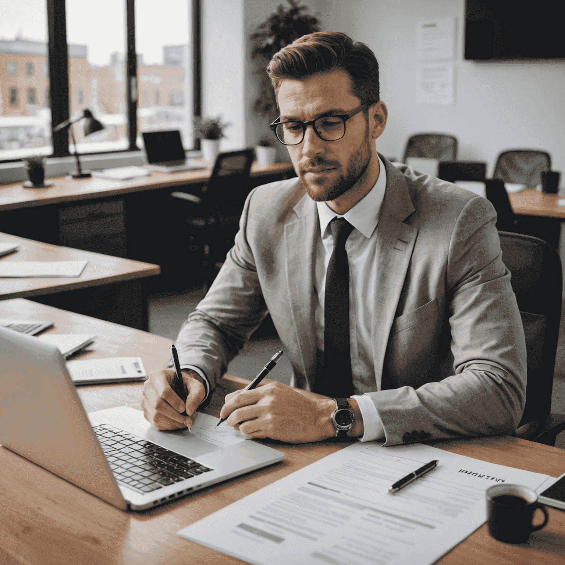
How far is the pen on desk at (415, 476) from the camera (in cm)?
97.8
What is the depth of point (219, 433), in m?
1.16
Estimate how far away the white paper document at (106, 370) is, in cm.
144.8
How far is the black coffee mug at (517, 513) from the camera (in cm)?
84.1
